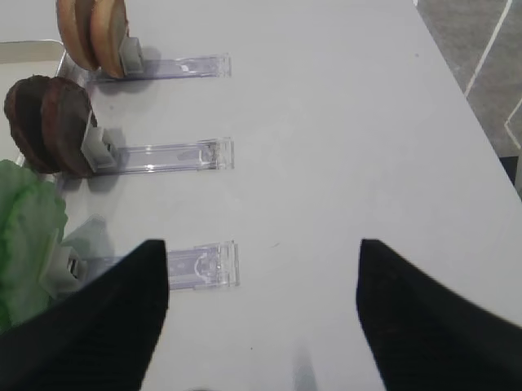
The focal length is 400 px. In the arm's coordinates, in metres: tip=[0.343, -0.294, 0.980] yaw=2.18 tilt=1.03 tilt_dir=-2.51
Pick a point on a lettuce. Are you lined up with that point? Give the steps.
Lettuce: at (28, 236)
Where the gripper would land, going straight down: (269, 385)
Gap right in the picture ~ -0.140 m
Gap up in the picture ~ 0.063 m
Picture right, in the arm's axes = (cos(yaw), sin(yaw)) = (cos(2.18), sin(2.18)) = (-0.572, 0.820)
Picture up, in the arm's axes = (-sin(yaw), cos(yaw)) = (-0.820, -0.572)
Move = gap right * picture right + gap up * picture up = -0.140 * (-0.572, 0.820) + 0.063 * (-0.820, -0.572) = (0.028, -0.151) m
New position = tip + move = (0.343, -0.294) + (0.028, -0.151) = (0.371, -0.445) m
Distance to move = sqrt(0.028**2 + (-0.151)**2) = 0.154 m
Lined up (within 0.02 m)? 0.154 >= 0.02, so no
